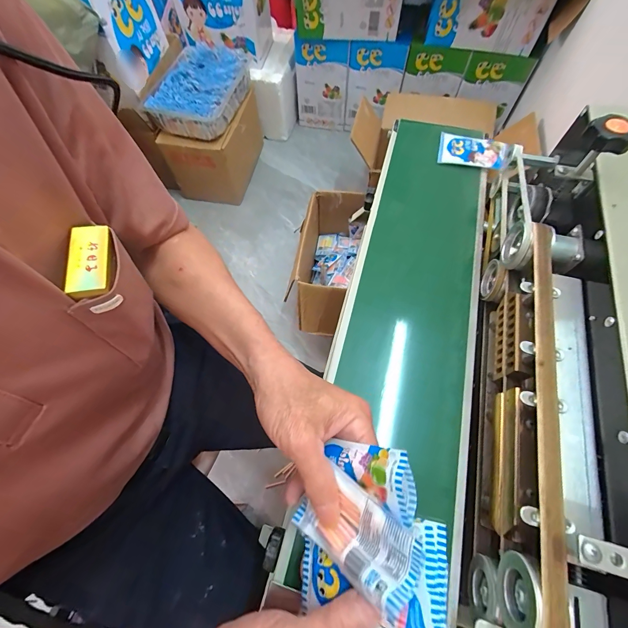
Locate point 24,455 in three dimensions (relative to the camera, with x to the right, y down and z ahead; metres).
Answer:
(-0.182, 0.089, 0.195)

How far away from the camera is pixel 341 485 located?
0.741 feet

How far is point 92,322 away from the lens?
0.211m

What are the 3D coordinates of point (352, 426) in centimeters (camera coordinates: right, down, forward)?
(2.9, 8.6, 23.7)

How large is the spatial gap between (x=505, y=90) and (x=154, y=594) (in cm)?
177.9

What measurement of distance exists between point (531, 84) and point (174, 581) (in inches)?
73.10

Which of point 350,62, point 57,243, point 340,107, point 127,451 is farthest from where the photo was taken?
point 340,107

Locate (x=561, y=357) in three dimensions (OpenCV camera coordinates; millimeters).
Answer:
(205, 36, 257)

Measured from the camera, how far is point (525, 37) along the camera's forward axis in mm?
1080

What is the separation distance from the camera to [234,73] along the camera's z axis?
116.0cm

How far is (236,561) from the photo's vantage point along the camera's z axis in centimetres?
40.0

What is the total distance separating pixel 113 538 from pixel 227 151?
132.6 cm

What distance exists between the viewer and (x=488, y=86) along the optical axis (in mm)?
1264

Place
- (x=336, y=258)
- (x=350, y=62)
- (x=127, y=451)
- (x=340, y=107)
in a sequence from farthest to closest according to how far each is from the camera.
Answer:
(x=340, y=107), (x=350, y=62), (x=336, y=258), (x=127, y=451)

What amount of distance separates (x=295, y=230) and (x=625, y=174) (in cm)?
103.5

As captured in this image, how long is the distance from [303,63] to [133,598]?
1.708 meters

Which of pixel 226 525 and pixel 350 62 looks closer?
pixel 226 525

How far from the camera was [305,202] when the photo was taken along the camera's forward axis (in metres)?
1.349

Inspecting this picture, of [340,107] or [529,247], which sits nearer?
[529,247]

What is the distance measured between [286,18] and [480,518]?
78.50 inches

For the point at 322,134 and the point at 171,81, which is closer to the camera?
the point at 171,81

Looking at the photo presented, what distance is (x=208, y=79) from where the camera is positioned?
1141mm

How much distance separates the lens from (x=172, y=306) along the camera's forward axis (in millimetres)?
316
